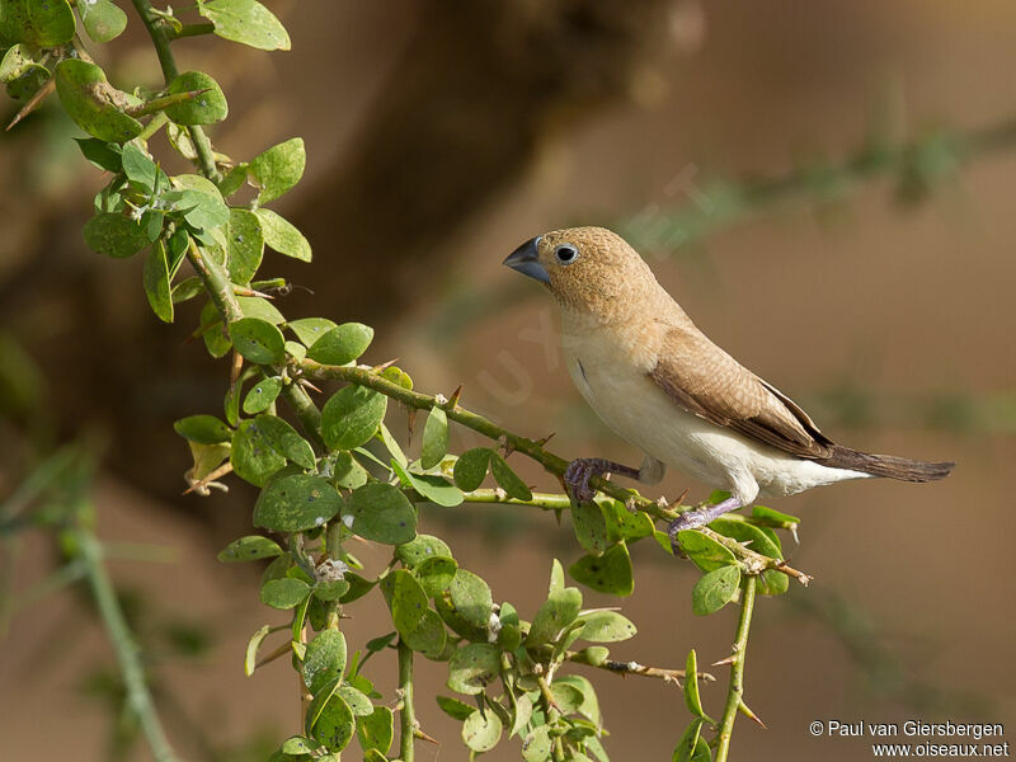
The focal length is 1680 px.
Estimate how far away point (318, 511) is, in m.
0.270
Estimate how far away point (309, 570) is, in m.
0.273
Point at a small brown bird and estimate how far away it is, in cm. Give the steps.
Location: (680, 387)
Edge pixels: (512, 254), (935, 479)
Size in the image = sqrt((935 - 512)^2 + (479 - 254)^2) = 479 px
Actual size: about 10.2 cm
Depth = focal length * actual size / size in the image = 1680 * 10.2 / 479 = 35.8 cm
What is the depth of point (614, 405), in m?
0.352
